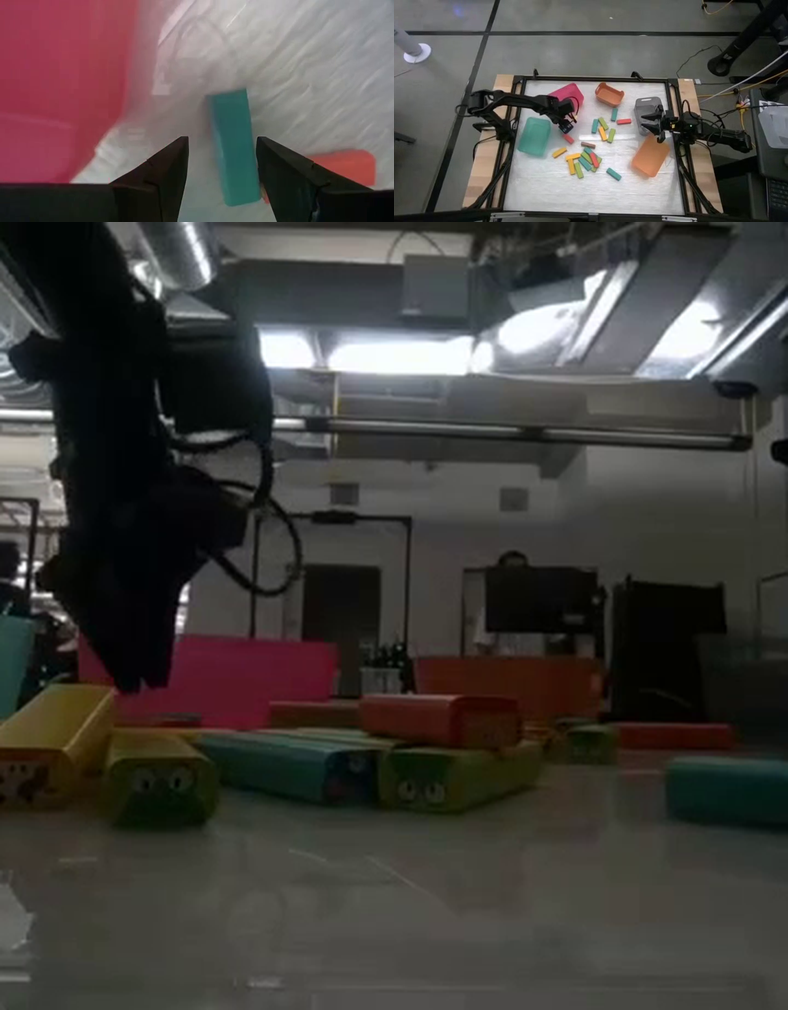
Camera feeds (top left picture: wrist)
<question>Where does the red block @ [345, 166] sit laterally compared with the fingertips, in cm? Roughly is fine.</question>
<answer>right by 9 cm</answer>
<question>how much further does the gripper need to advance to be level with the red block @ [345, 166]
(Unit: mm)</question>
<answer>approximately 15 mm</answer>
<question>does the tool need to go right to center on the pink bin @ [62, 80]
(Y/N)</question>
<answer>N</answer>
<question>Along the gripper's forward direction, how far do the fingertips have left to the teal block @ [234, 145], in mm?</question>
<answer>approximately 16 mm</answer>
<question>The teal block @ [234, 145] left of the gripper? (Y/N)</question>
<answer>N</answer>
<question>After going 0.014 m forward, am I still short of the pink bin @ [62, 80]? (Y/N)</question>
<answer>Y</answer>
